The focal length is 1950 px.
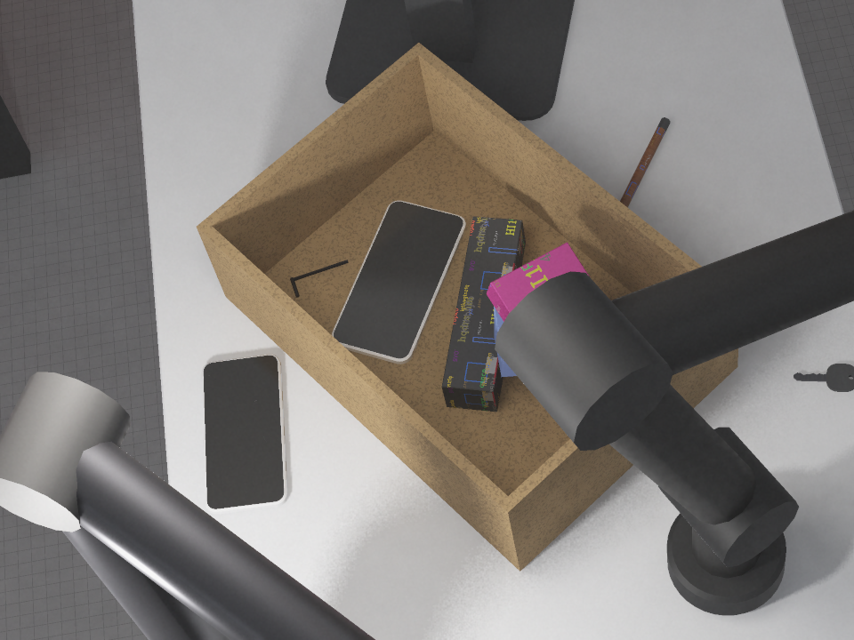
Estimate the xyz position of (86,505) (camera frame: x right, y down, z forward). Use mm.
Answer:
(-190, 104, 1091)

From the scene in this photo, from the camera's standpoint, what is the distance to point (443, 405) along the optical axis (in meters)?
1.677

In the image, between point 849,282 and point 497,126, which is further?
point 497,126

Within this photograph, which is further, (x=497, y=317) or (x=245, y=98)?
(x=245, y=98)

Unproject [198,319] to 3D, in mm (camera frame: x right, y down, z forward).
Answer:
(-205, 0, 1753)

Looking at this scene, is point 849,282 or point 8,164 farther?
point 8,164

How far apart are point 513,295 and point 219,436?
0.296 meters

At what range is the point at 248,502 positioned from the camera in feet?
5.409

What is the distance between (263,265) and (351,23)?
0.280 m

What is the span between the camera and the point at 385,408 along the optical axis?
1573 millimetres

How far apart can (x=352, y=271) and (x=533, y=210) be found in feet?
0.563

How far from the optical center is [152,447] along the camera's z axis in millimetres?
2756

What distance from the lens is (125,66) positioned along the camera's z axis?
3.096m

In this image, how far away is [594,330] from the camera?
1.111m

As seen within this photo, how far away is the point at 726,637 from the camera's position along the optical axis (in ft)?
5.083

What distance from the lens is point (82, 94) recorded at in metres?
3.079

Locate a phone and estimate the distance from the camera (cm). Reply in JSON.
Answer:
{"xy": [399, 282], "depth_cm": 173.3}

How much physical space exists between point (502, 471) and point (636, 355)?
54.9 cm
